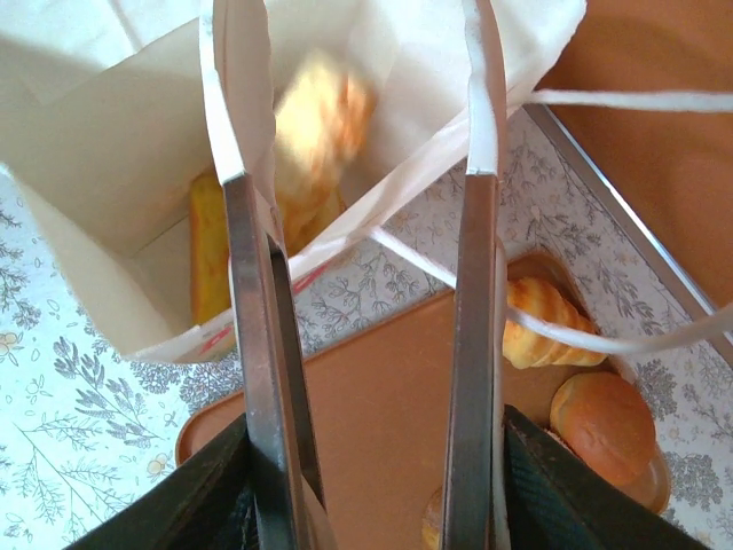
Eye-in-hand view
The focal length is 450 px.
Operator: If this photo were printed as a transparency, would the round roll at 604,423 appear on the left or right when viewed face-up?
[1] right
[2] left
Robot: [1] right
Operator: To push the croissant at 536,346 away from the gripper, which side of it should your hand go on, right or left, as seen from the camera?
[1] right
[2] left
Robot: [2] left
